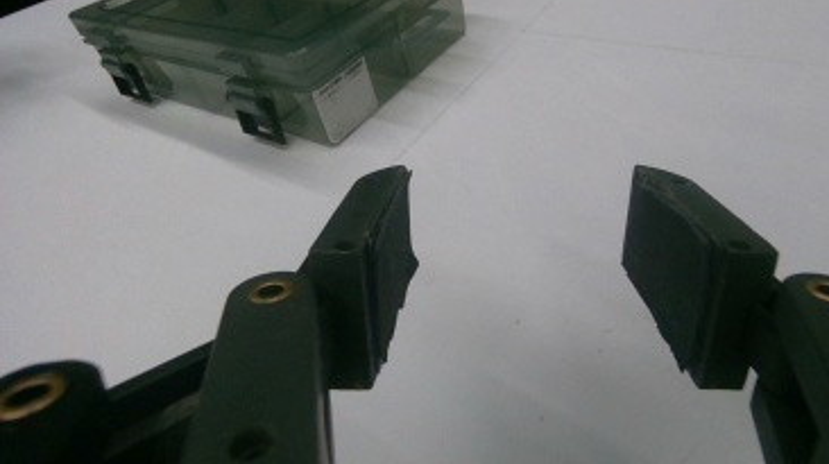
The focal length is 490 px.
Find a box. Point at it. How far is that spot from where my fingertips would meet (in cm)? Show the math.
Where the fingertips would meet: at (518, 221), depth ≈ 11.2 cm
Box: at (322, 28), depth ≈ 21.9 cm
Ahead = object depth - fingertip depth = 21.9 - 11.2 = 10.7 cm
Right of the fingertips ≈ -7.8 cm
Down from the fingertips ≈ -8.0 cm
Straight-line distance = √(ahead² + right² + down²) = √(10.7² + (-7.8)² + (-8.0)²) = 15.5 cm
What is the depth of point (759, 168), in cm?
18.0
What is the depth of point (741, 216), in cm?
16.3
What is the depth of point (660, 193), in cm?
8.7
